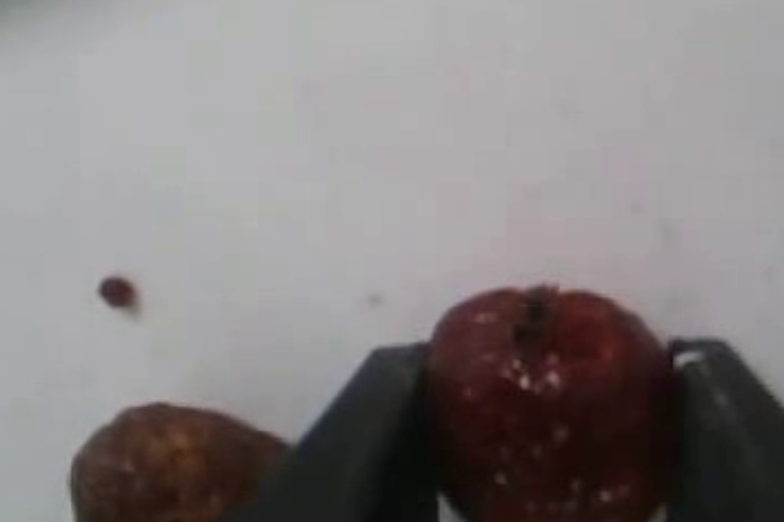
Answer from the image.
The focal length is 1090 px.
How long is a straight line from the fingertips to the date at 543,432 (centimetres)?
1.6 centimetres.

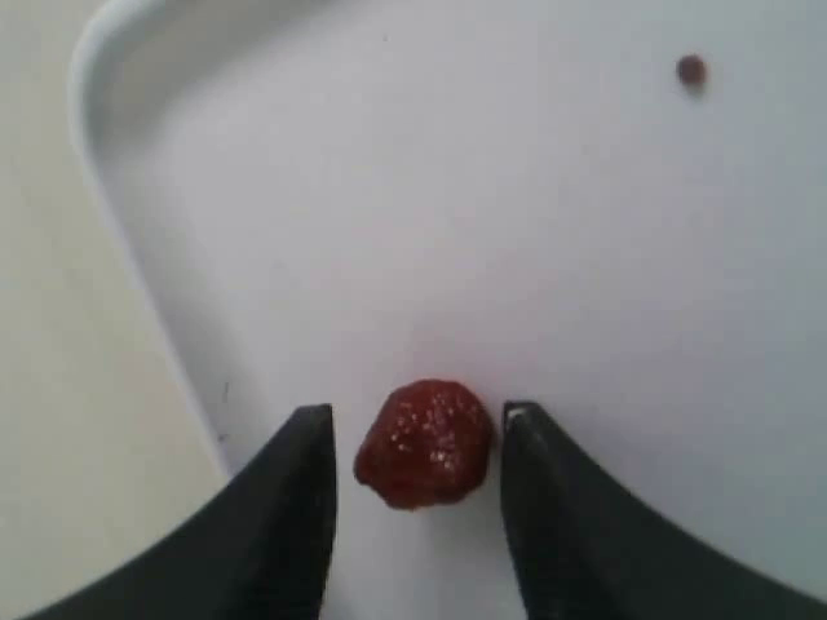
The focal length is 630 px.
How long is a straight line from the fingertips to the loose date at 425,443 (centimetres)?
0.3 centimetres.

